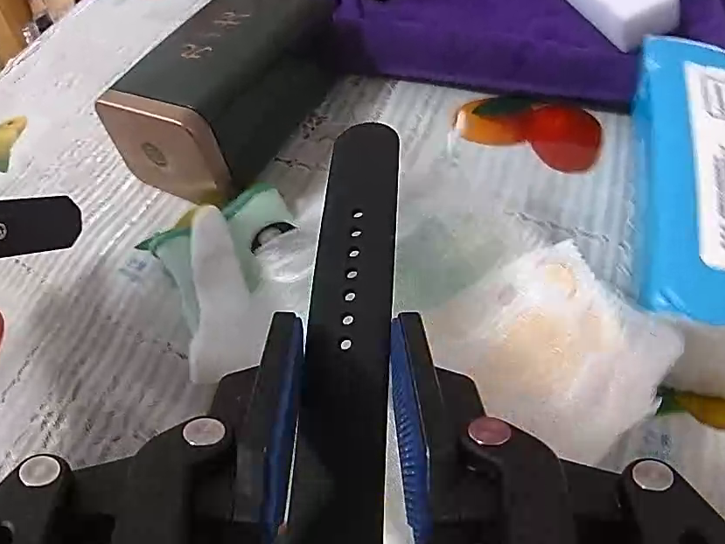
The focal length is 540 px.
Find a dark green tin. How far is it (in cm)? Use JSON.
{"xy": [221, 86], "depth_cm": 24.6}
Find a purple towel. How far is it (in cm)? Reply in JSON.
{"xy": [493, 17], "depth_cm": 35.4}
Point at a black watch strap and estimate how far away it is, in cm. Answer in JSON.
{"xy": [349, 313], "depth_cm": 12.3}
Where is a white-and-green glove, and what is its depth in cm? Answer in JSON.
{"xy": [216, 287], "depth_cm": 22.7}
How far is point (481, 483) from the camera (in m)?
0.070
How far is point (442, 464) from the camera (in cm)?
7.2
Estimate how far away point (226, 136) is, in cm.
25.0
